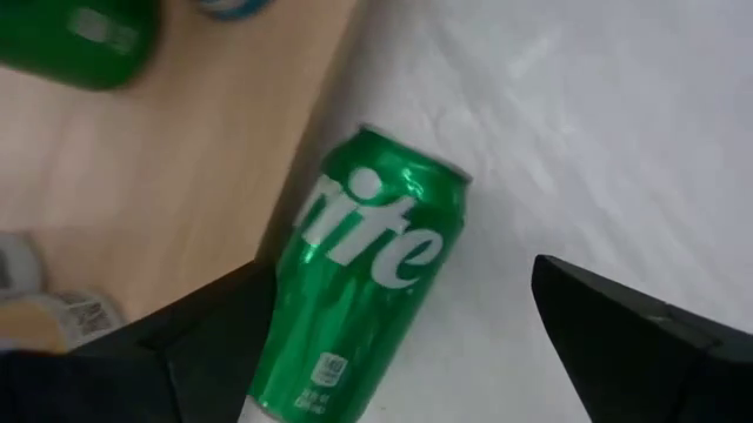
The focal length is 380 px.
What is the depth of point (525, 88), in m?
0.187
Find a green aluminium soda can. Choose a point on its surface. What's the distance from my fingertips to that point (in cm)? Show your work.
Where the fingertips would meet: pixel (412, 276), depth ≈ 10.9 cm
Green aluminium soda can: pixel (380, 216), depth ≈ 12.8 cm
Ahead = object depth - fingertip depth = 12.8 - 10.9 = 1.9 cm
Right of the fingertips ≈ -0.9 cm
Down from the fingertips ≈ -1.7 cm
Total distance = √(ahead² + right² + down²) = √(1.9² + (-0.9)² + (-1.7)²) = 2.7 cm
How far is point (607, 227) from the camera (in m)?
0.177
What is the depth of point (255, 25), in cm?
16.8
